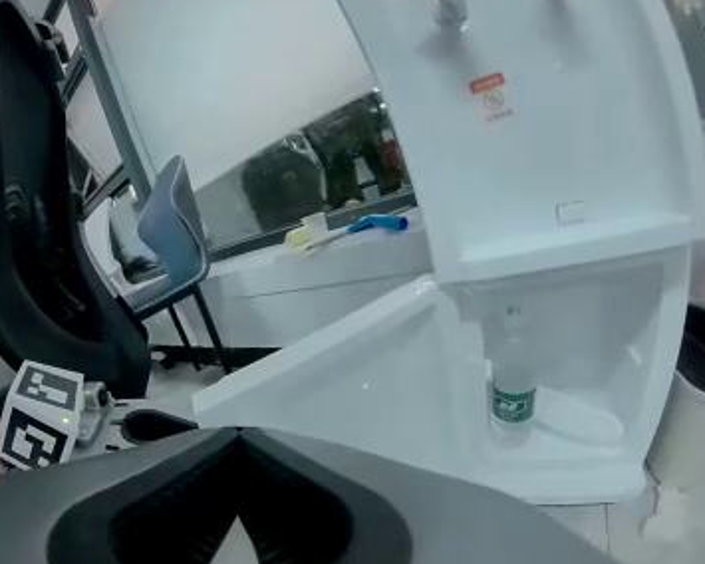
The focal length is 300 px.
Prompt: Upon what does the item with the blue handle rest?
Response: On the ledge beneath the window

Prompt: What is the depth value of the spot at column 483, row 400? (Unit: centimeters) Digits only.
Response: 43.8

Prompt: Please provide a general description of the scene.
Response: The photo shows an indoor area with a white water dispenser whose lower compartment is open and holds a clear plastic bottle with a green label. To the left are a black chair and a blue-grey chair near a window, with a few small items on the ledge below it. Part of a grey and black gripper appears along the bottom edge.

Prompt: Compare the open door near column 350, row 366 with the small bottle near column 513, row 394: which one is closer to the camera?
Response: open door

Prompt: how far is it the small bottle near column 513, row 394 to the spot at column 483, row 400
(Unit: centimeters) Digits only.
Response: 4.4

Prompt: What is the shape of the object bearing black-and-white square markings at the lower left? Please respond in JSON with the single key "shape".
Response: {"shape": "cube"}

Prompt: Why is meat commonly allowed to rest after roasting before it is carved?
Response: Resting helps the meat retain more of its juices when it is carved.

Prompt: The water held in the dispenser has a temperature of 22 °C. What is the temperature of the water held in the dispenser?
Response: The water held in the dispenser is at 22 °C.

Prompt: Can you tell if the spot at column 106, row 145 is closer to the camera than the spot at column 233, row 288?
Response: No.

